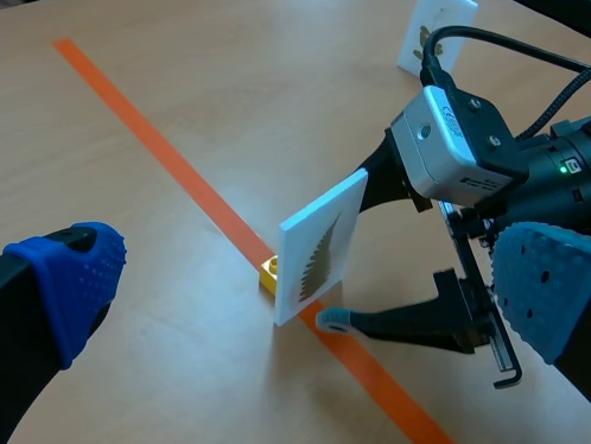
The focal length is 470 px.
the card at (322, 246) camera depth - 27.8 centimeters.
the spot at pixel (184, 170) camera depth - 39.3 centimeters.
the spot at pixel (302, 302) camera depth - 31.2 centimeters.
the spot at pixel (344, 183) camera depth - 25.7 centimeters.
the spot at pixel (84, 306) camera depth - 9.4 centimeters.
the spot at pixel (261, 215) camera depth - 37.4 centimeters.
